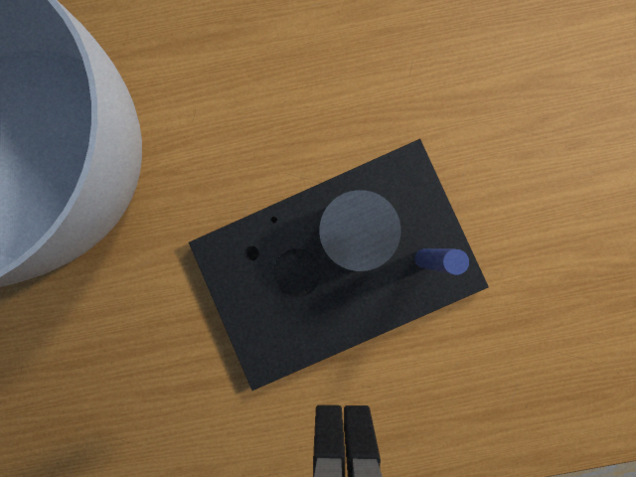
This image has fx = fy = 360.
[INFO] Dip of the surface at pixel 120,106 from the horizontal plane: 85°
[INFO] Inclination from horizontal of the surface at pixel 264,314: 0°
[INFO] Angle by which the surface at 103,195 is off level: 87°
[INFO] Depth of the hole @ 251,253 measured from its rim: 0.9 centimetres
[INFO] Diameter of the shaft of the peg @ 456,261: 1.4 centimetres
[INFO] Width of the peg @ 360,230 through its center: 5.0 centimetres
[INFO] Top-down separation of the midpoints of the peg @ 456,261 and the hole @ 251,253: 12.4 centimetres
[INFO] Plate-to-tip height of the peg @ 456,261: 6.4 centimetres
